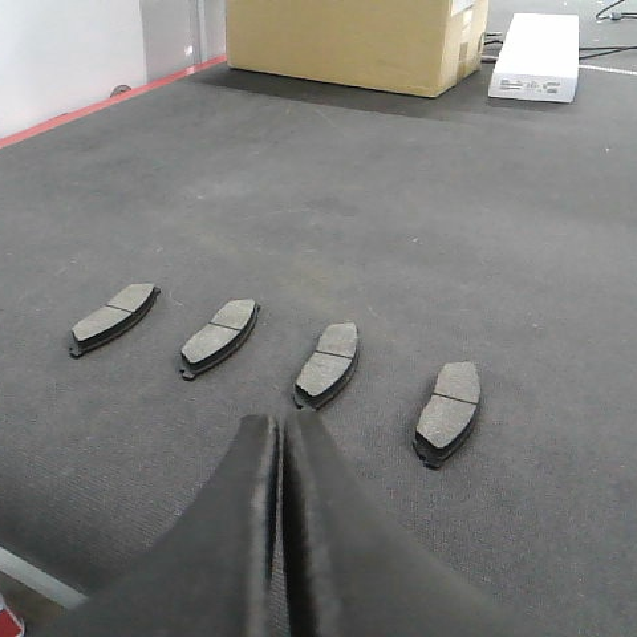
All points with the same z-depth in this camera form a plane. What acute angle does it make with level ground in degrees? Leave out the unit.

55

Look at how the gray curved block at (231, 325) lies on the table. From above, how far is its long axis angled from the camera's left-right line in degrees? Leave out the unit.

65

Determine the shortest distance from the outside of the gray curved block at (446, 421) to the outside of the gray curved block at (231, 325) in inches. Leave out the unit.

6.4

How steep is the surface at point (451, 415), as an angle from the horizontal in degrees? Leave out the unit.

2

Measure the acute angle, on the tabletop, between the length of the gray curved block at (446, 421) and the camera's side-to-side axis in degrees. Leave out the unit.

67

